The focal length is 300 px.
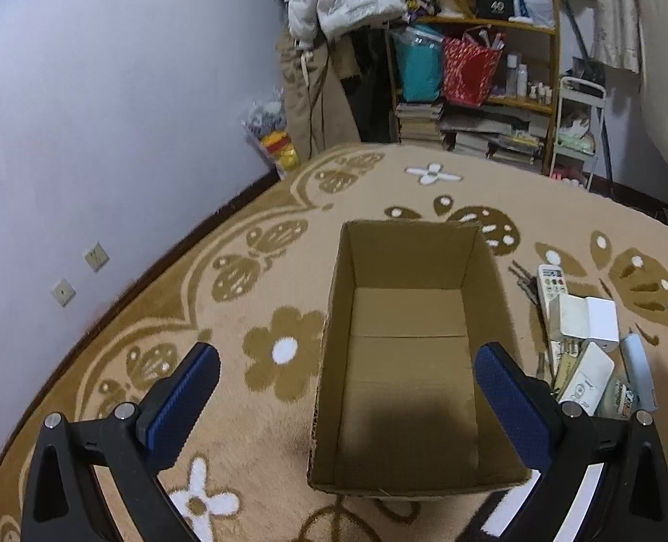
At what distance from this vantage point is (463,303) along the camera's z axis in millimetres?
337

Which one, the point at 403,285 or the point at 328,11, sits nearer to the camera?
the point at 403,285

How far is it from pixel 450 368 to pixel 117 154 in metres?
1.187

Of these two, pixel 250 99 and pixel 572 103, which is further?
pixel 250 99

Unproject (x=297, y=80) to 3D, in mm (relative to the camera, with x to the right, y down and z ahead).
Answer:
(-156, -769, 1050)

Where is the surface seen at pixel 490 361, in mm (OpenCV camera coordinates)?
(54, 32, 92)

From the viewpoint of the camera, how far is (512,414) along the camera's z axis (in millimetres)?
73

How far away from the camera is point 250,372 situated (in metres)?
0.322

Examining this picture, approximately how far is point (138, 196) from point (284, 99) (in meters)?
0.723

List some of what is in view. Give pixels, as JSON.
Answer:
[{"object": "wall", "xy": [82, 133]}]

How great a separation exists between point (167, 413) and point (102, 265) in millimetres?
1203

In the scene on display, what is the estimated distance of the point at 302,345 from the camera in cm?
33.9

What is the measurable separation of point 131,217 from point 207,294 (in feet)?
2.738

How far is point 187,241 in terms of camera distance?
1213mm

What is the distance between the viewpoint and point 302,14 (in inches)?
30.62

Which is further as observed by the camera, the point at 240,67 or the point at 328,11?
the point at 240,67

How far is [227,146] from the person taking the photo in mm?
1198

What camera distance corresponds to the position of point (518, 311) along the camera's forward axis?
0.317 metres
